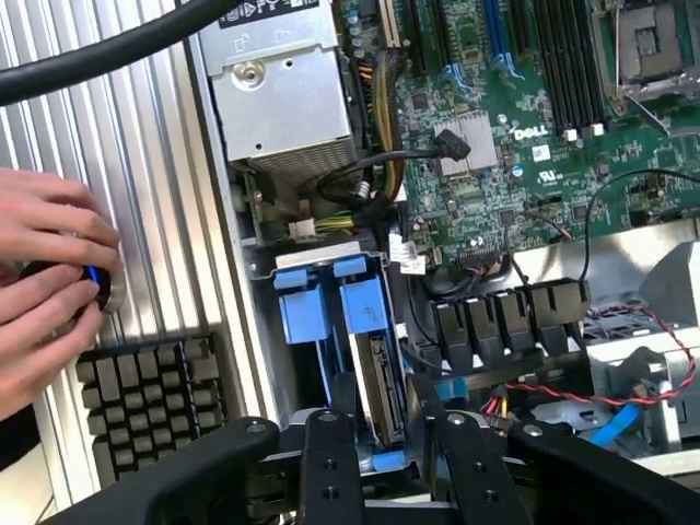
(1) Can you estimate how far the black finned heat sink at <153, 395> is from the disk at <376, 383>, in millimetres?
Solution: 229 millimetres
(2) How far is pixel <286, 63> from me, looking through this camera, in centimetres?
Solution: 21 centimetres
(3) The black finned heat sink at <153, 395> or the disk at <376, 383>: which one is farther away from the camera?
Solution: The black finned heat sink
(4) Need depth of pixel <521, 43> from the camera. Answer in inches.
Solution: 13 inches
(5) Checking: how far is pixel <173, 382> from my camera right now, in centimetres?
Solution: 36 centimetres
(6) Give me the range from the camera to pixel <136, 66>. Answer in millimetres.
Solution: 387 millimetres
